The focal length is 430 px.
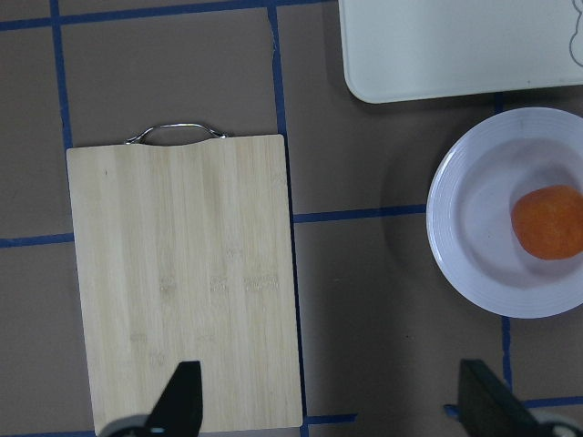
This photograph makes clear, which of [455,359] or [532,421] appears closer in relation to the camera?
[532,421]

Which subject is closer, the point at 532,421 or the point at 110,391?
the point at 532,421

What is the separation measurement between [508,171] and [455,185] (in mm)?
66

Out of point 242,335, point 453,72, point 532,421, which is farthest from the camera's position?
point 242,335

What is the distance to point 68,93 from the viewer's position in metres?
0.468

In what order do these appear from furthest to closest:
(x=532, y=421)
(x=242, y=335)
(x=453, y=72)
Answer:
(x=242, y=335)
(x=453, y=72)
(x=532, y=421)

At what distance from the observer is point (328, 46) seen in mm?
456

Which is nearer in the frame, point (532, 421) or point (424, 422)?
point (532, 421)

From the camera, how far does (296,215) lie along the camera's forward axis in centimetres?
48.3

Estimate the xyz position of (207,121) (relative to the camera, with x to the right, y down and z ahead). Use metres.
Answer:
(-0.101, -0.106, 0.471)

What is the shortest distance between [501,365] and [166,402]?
492 millimetres

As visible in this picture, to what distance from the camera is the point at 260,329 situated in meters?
0.493

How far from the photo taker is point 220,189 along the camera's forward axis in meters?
0.474

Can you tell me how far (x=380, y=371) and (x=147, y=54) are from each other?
17.69 inches

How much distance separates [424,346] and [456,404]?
0.273ft

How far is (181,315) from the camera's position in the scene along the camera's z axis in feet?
1.615

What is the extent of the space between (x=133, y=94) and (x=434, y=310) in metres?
0.421

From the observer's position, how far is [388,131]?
1.541ft

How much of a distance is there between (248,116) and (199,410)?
1.224ft

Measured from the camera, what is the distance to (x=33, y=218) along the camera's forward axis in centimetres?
48.9

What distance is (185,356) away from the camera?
0.498m

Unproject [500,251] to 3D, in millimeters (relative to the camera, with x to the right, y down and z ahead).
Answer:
(225, 39, 475)

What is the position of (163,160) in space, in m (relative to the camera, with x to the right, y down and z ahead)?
(-0.150, -0.063, 0.472)
